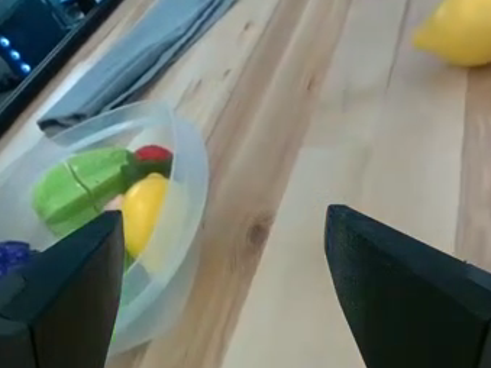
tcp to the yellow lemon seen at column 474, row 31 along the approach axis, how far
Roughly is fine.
16 centimeters
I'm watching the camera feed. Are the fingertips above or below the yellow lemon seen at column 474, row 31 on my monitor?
Below
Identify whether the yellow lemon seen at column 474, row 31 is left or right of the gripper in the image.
Right
